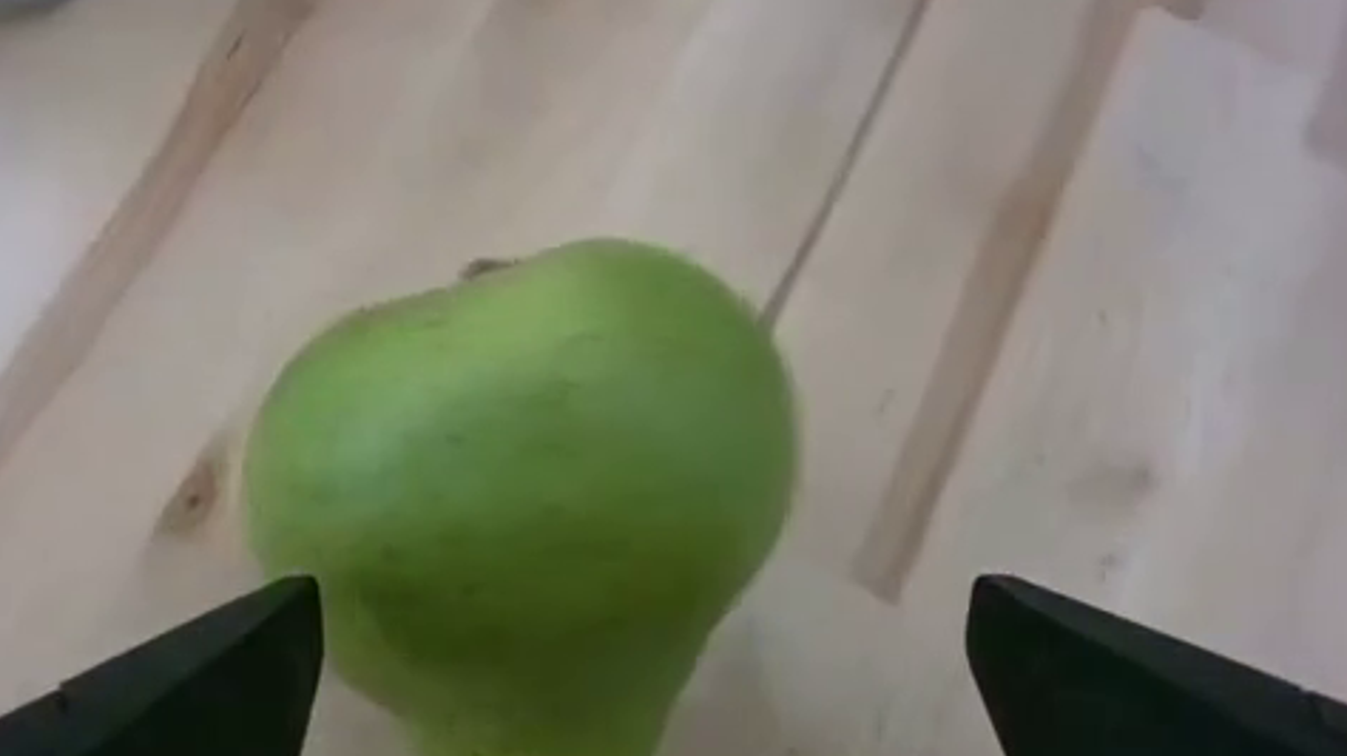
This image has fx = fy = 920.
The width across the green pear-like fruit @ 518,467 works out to 3 in.
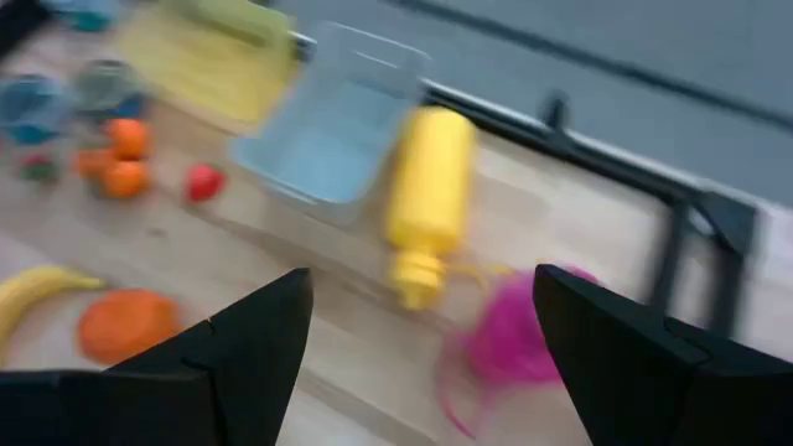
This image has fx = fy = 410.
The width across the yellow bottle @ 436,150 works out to 3 in.
